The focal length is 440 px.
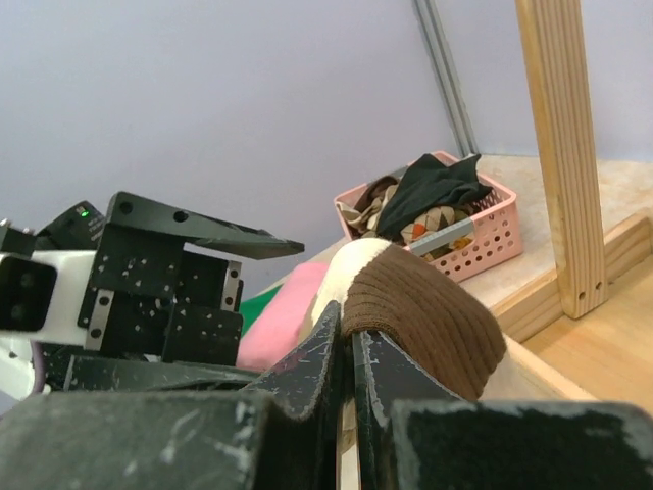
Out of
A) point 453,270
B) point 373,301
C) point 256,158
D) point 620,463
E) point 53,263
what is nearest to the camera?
point 620,463

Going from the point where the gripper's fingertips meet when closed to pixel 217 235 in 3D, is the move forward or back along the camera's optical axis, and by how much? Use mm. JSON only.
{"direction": "forward", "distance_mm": 122}

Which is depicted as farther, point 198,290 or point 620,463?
point 198,290

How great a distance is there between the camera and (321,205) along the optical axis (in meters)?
0.858

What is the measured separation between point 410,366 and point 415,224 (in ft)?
1.562

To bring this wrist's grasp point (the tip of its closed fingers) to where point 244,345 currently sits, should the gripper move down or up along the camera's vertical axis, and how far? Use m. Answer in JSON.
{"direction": "down", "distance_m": 0.087}

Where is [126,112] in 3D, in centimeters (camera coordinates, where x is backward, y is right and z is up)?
(-69.0, -30.1, 19.9)

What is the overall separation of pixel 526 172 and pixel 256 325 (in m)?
0.534

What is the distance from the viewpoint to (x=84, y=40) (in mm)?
651

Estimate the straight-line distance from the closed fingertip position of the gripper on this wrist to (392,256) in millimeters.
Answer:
22

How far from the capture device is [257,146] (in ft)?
2.572

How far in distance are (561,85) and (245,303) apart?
53.0 centimetres

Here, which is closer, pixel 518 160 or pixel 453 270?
pixel 453 270

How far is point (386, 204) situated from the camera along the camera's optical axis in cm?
62.4

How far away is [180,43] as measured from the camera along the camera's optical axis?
0.700 meters

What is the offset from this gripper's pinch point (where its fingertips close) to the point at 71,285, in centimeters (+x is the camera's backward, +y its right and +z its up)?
(-11.9, -15.6, -0.2)

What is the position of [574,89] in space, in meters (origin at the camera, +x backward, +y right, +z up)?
(-0.330, 0.195, 0.122)

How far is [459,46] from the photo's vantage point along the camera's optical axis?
840 millimetres

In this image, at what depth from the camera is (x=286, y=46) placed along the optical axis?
0.767 m

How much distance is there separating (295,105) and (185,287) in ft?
1.862

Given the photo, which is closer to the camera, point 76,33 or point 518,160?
point 76,33

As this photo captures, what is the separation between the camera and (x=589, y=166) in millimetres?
357

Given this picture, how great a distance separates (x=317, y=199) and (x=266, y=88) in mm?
218

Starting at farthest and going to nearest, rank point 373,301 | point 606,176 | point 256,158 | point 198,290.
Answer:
point 256,158 → point 606,176 → point 198,290 → point 373,301

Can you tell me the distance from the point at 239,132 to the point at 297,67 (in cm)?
15.5

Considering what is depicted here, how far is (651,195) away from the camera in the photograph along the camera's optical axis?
20.98 inches

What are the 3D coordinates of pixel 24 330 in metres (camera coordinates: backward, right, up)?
(-0.250, -0.162, -0.046)
